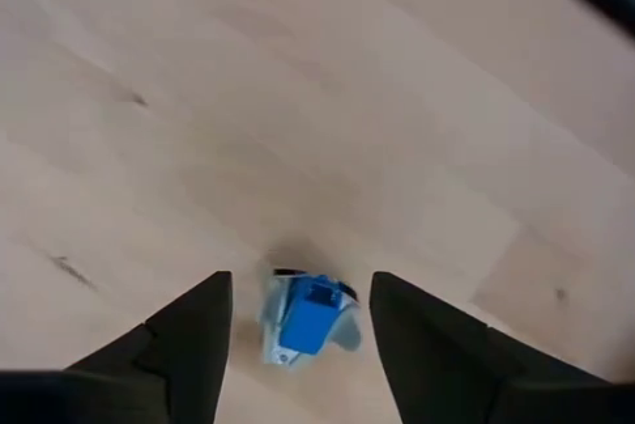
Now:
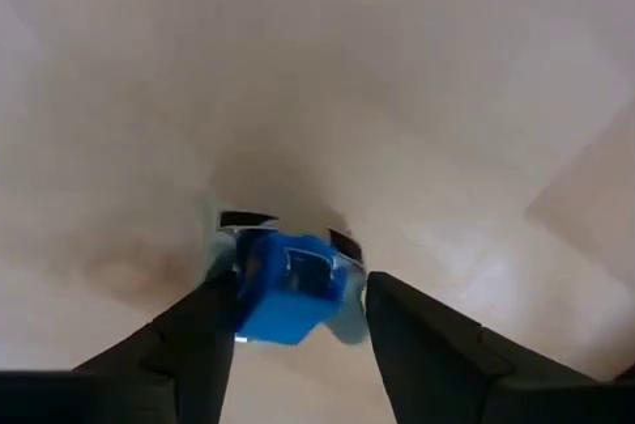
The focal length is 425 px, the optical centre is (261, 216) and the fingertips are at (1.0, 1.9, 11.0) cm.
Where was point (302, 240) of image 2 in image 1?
[320, 277]
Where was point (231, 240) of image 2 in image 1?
[280, 286]
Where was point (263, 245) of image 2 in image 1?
[297, 282]
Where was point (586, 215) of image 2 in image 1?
[514, 303]
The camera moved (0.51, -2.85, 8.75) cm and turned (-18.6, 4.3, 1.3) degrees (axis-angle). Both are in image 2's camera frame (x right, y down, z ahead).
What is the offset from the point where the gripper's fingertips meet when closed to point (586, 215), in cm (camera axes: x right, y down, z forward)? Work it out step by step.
Match in image 1: (514, 303)
Lens distortion: small
Without the rotation = (514, 303) rotated by (18.6, -4.3, -1.3) degrees = (470, 158)
Parallax in x = 470 - 586 = -116 px
Pixels from centre = 470 - 261 = 209 px
Depth = (focal length * move right - pixels from centre * move ahead) / parallax = (425 * 0.51 - 209 * 8.75) / (-116) = (216.75 - 1828.75) / (-116) = -1612 / (-116) = 13.9 cm
Right of the camera: about 10.8 cm
Down from the camera: about -0.1 cm
Offset = (right, down, depth) - fingertips = (10.8, -0.1, 13.9) - (1.0, 1.9, 11.0) = (9.8, -2.0, 2.9) cm
Between the fingers? no
